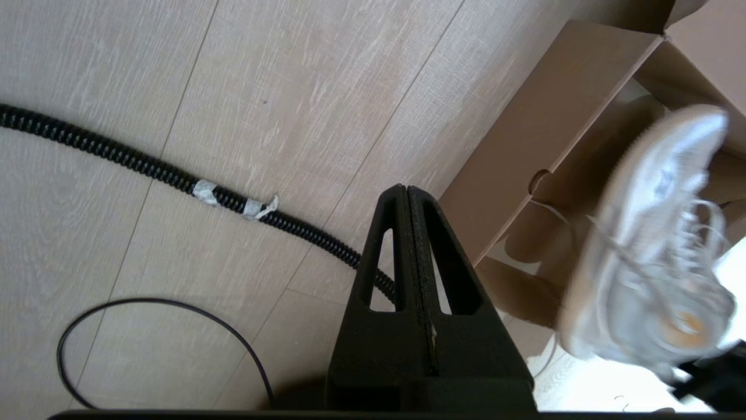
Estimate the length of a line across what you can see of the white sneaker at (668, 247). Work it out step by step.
Actual size ≈ 27.8 cm
Opposite edges: (628, 363), (718, 108)
Size in the image = √((718 - 628)² + (363 - 108)²) = 270 px
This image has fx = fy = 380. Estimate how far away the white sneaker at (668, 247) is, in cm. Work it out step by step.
Depth = focal length · actual size / size in the image = 380 · 27.8 / 270 = 39.1 cm
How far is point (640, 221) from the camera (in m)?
0.386
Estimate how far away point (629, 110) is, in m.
0.489
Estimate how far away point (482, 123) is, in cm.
46.3
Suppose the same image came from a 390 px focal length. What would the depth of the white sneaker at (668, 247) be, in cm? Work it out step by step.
Depth = focal length · actual size / size in the image = 390 · 27.8 / 270 = 40.2 cm
